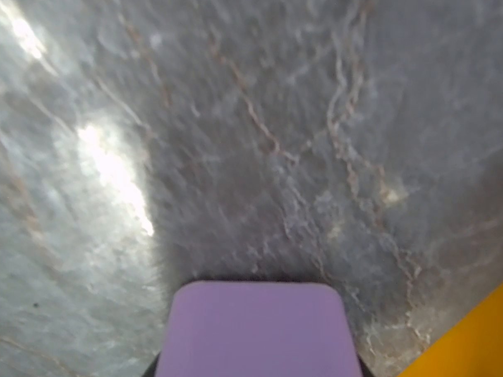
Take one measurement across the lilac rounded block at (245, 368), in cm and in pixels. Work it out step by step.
Physical size: about 4.9 cm
Edges: (156, 368), (359, 368)
Size in pixels = 359 - 156 = 203 px
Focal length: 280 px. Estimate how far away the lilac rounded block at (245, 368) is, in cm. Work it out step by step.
Distance = focal length * physical size / size in pixels = 280 * 4.9 / 203 = 6.8 cm
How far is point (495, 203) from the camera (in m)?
0.073
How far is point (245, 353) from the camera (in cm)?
6.7
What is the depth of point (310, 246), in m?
0.077
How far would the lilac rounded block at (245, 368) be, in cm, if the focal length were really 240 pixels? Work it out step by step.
Distance = focal length * physical size / size in pixels = 240 * 4.9 / 203 = 5.8 cm
